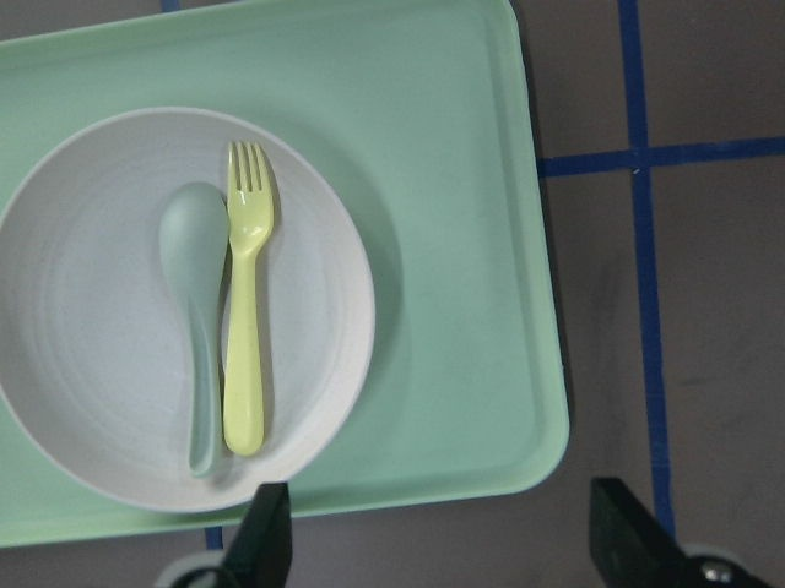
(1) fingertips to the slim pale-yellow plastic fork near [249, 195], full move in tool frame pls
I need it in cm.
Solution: left by 8.7, up by 9.5 and forward by 13.9
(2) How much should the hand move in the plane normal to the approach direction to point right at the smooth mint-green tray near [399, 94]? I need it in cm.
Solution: left by 1.1 and up by 14.8
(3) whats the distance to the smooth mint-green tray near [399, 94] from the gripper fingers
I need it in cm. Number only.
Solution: 21.2
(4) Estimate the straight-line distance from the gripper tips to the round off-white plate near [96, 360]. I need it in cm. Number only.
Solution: 22.6
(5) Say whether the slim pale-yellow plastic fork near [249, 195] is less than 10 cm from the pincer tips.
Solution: no
